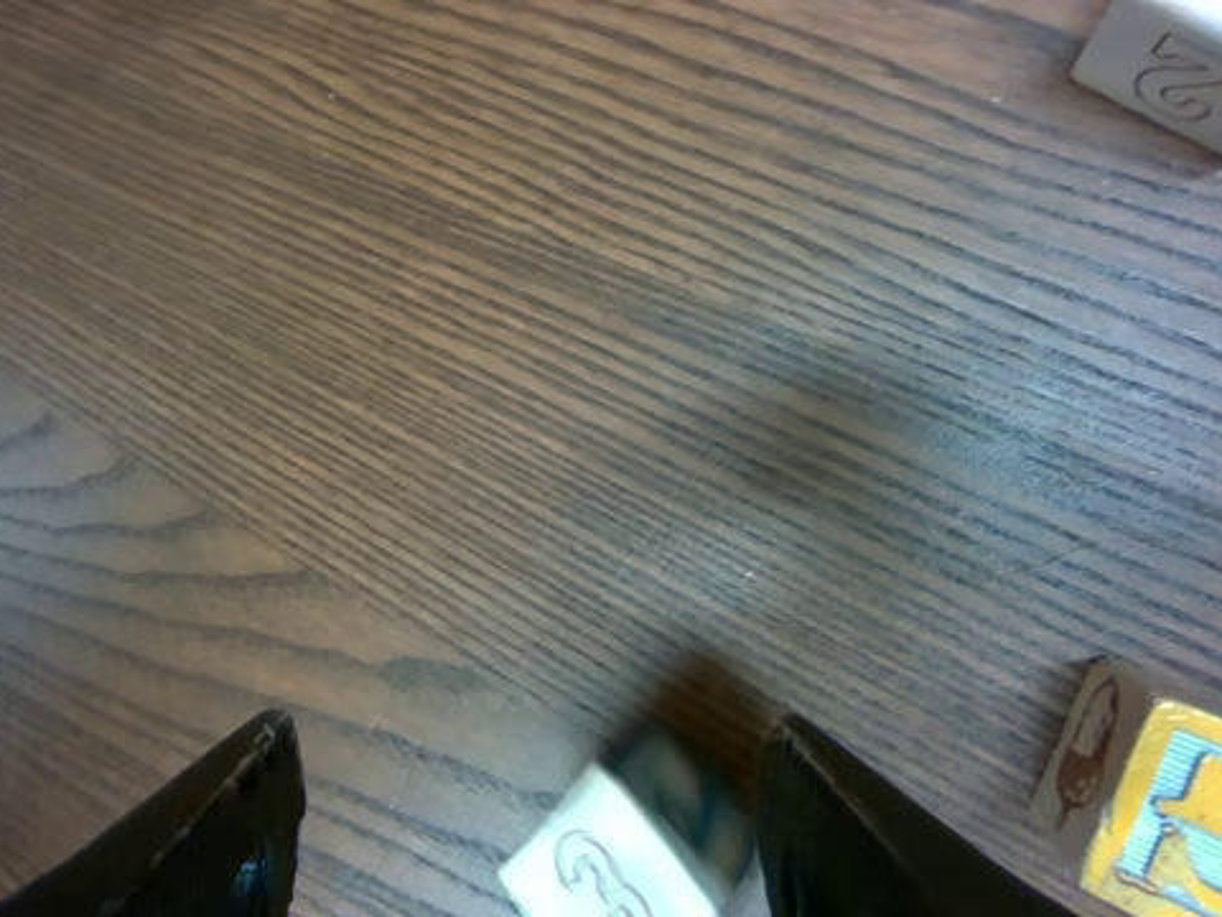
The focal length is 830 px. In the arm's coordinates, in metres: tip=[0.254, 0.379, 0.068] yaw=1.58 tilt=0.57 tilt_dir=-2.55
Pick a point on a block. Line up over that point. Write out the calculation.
Block: at (1190, 793)
Spot straight below the gripper: (650, 642)
Offset right in the image ≈ 0.079 m
Offset up in the image ≈ -0.009 m
Image right, in the arm's axes = (cos(yaw), sin(yaw)) = (cos(1.58), sin(1.58)) = (-0.009, 1.000)
Image up, in the arm's axes = (-sin(yaw), cos(yaw)) = (-1.000, -0.009)
Move = offset right · image right + offset up · image up = 0.079 · (-0.009, 1.000) + (-0.009) · (-1.000, -0.009) = (0.008, 0.079) m
New position = tip + move = (0.254, 0.379) + (0.008, 0.079) = (0.262, 0.458) m
Length of the move = √(0.008² + 0.079²) = 0.079 m
Lined up before moving (within 0.02 m)? 0.079 ≥ 0.02, so no
